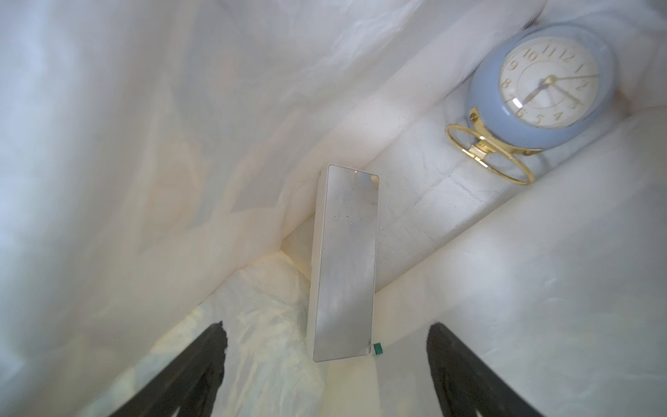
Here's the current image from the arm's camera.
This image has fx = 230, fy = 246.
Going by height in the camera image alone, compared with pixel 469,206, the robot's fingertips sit lower.
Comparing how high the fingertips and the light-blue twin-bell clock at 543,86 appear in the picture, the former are lower.
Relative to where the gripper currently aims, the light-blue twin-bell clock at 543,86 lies 16cm right and 8cm up.
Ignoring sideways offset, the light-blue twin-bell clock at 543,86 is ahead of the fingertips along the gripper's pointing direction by 13cm.
